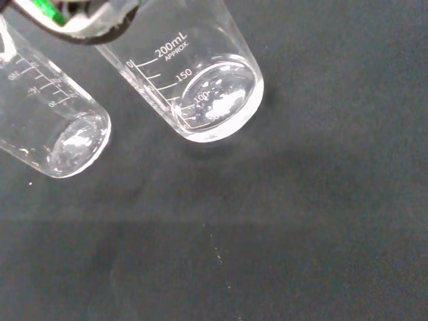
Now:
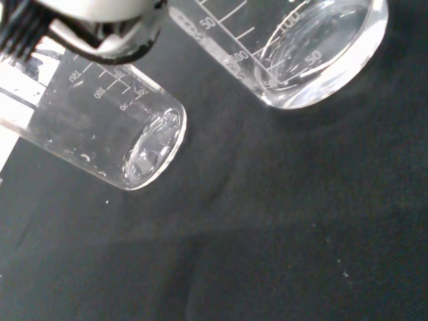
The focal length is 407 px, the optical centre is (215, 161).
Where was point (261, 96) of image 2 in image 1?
[176, 129]
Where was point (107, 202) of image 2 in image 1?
[30, 183]
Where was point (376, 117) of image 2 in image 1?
[247, 162]
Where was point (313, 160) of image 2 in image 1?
[207, 182]
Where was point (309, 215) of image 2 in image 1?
[201, 219]
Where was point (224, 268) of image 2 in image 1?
[140, 248]
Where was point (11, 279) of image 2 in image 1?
out of view
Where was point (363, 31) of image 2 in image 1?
[247, 103]
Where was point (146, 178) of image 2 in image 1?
[71, 170]
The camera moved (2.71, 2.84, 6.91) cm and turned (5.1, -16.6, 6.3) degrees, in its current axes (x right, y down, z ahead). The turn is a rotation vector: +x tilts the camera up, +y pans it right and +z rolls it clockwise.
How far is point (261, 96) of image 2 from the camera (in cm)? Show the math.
Same point in image 1: (176, 129)
Lens distortion: small
Without the rotation = (176, 129) rotated by (-5.1, 16.6, -6.3) degrees = (293, 163)
Parallax in y = 163 - 96 = 67 px
Pixels from centre = 163 - 161 = 2 px
Depth = (focal length · move down - pixels from centre · move ahead) / parallax = (407 · 2.84 - 2 · 6.91) / 67 = (1155.88 - 13.82) / 67 = 1142.06 / 67 = 17.0 cm
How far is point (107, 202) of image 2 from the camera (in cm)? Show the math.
Same point in image 1: (30, 183)
Lens distortion: small
Without the rotation = (30, 183) rotated by (-5.1, 16.6, -6.3) degrees = (163, 229)
Parallax in x = 163 - 107 = 56 px
Pixels from centre = 163 - 215 = -52 px
Depth = (focal length · move right - pixels from centre · move ahead) / parallax = (407 · 2.71 - (-52) · 6.91) / 56 = (1102.97 - (-359.32)) / 56 = 1462.29 / 56 = 26.1 cm
